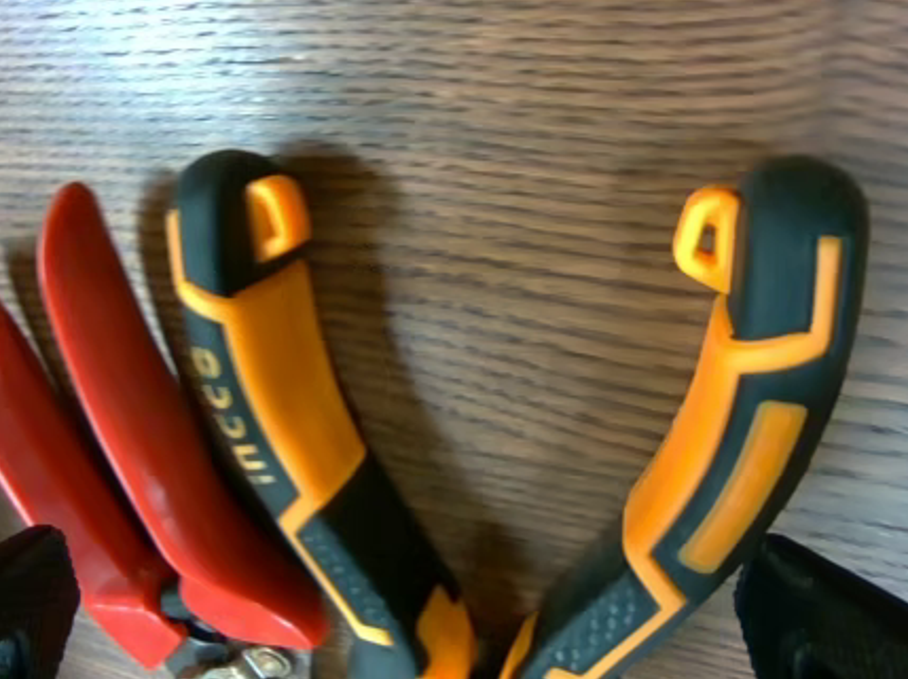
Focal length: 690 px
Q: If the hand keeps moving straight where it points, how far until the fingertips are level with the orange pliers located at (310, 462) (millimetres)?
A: Estimated 10 millimetres.
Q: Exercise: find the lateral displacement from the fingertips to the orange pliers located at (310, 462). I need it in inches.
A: Probably 0.6 inches left.
